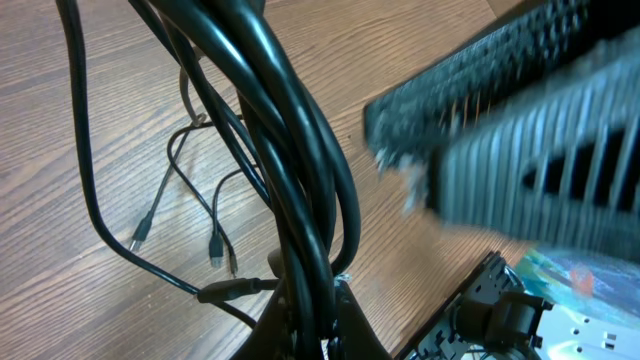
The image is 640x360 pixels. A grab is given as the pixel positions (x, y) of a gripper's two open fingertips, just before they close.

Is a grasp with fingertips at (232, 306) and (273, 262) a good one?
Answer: No

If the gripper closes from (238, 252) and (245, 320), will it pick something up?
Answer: Yes

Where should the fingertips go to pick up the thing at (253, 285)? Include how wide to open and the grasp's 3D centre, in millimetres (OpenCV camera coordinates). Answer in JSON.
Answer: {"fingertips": [[231, 266], [238, 307]], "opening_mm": 36, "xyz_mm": [-76, 93, 286]}

